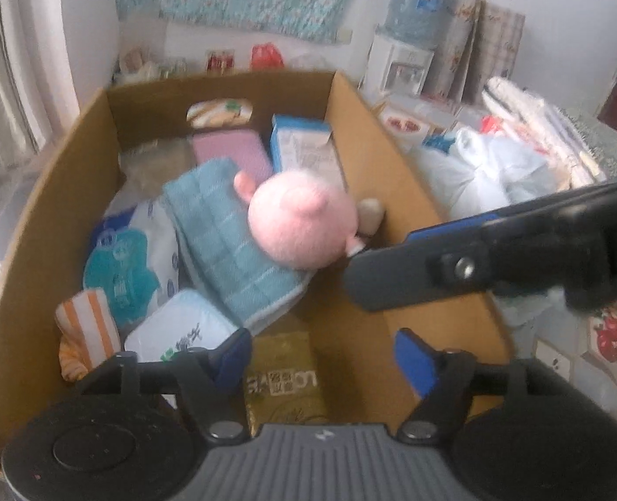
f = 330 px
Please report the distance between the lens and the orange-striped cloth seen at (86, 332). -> 16.1 cm.
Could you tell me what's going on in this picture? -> A dark gripper with blue pads reaches over an open box holding a pink plush toy, a folded blue cloth, a striped cloth and several packets. Around the box is a cluttered table with a white bag and some fabric, with curtains further back.
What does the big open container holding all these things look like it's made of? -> Cardboard
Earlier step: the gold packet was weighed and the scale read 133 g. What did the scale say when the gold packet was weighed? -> 133 g
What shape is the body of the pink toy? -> Round, like a ball
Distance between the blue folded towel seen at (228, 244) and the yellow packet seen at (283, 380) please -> 11.4 cm.
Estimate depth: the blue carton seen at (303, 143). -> 34.1 cm.
